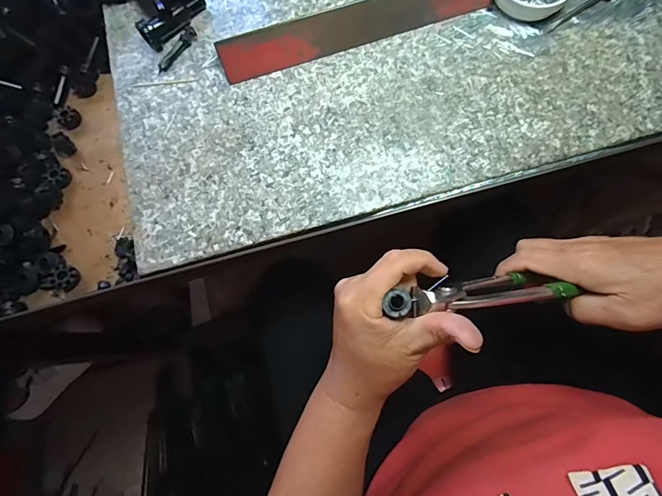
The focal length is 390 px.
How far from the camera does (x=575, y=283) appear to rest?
271 mm

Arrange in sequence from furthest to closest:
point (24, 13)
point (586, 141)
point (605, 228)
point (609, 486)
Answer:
point (605, 228), point (24, 13), point (586, 141), point (609, 486)

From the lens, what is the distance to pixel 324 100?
0.342m

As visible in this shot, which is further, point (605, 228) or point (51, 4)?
point (605, 228)

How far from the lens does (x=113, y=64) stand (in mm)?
365

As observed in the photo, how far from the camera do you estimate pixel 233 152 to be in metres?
0.336

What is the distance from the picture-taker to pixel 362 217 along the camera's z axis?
32.1 centimetres

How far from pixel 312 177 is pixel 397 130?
0.086 m

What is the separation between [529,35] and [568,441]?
34.3cm

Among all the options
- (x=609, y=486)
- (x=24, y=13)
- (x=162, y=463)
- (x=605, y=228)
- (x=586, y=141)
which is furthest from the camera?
(x=162, y=463)

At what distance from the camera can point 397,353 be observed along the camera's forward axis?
0.248 meters

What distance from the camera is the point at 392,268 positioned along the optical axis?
244mm

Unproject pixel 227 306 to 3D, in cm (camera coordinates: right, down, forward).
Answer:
(-24.4, 13.7, 96.5)

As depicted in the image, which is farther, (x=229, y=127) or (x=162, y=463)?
(x=162, y=463)

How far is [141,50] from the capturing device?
36.7cm

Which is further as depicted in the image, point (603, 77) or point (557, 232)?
point (557, 232)

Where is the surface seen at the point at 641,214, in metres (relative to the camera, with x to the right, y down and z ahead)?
(0.650, -0.071, 0.772)

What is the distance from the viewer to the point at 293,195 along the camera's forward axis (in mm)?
324

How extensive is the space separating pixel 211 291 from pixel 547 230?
790 millimetres

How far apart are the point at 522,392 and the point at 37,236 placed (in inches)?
17.73

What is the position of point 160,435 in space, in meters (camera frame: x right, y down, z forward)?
(-0.435, 0.480, 1.074)

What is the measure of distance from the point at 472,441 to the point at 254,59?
37.4 cm

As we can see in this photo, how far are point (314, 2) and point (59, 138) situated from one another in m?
0.270
